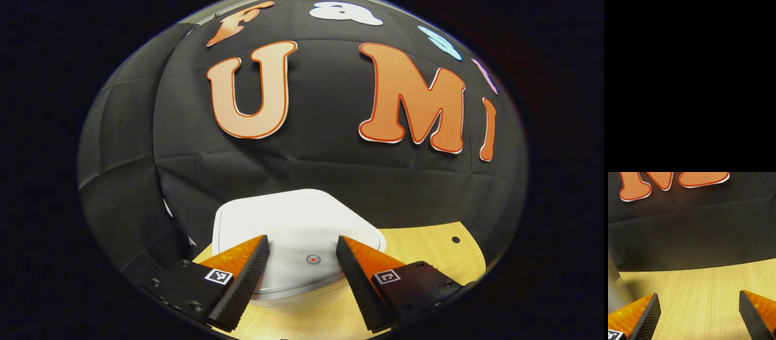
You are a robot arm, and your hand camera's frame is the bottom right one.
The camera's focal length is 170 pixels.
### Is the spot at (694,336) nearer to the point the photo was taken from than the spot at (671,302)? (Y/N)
Y

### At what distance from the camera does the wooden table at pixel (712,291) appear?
57.6 centimetres

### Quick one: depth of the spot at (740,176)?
39.8 centimetres

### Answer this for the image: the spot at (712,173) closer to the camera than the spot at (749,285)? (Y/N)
Y

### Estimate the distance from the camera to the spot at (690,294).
58.4 centimetres

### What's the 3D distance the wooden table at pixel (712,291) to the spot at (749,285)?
13.6 centimetres

